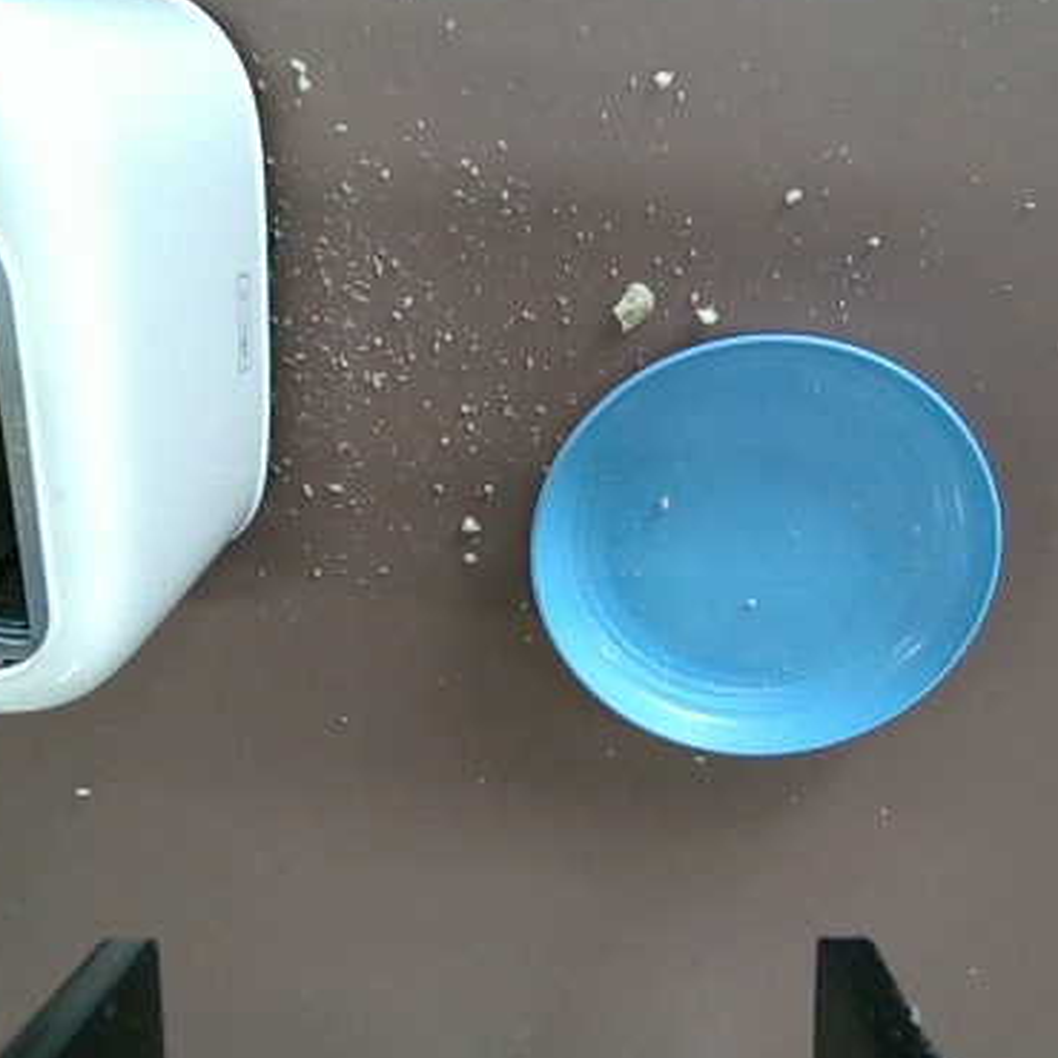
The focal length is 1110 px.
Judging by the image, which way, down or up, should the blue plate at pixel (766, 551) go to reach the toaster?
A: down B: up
B
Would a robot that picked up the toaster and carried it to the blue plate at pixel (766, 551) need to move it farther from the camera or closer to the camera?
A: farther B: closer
A
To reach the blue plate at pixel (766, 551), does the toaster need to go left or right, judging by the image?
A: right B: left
A
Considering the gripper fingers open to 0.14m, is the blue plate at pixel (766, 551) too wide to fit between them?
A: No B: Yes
B
